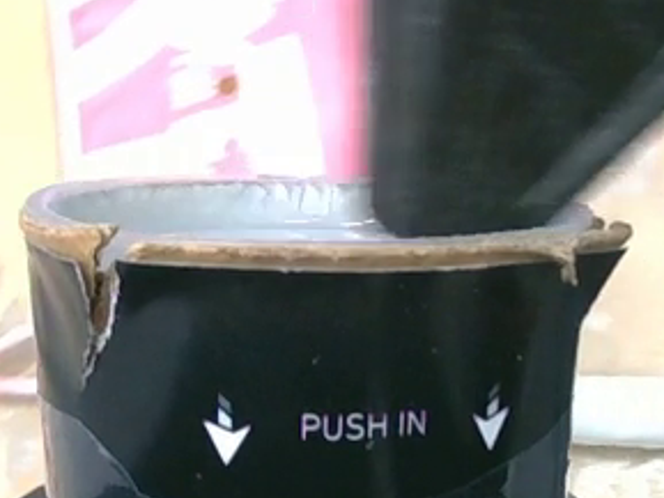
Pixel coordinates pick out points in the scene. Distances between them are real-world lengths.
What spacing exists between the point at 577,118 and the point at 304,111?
300 millimetres

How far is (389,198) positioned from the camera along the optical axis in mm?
89

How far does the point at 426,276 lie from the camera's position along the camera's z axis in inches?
3.14

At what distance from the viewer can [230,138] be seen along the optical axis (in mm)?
379

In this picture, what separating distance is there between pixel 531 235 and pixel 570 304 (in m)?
0.011

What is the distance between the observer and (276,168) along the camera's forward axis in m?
0.364

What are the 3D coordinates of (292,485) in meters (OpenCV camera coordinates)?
(-0.004, 0.022, 0.084)

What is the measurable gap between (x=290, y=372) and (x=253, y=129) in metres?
0.304

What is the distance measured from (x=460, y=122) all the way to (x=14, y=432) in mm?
339

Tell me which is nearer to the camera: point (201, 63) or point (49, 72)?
point (201, 63)

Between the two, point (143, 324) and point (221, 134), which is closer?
point (143, 324)

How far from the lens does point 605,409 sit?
0.321 m

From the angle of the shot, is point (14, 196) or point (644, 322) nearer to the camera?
point (644, 322)

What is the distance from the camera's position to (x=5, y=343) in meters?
0.393

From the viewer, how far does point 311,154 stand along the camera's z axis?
0.365 m

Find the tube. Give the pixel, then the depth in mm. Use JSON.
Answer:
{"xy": [304, 377], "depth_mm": 81}

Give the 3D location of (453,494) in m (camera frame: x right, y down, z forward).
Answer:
(0.012, 0.025, 0.087)

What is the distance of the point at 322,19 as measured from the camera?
0.401 meters
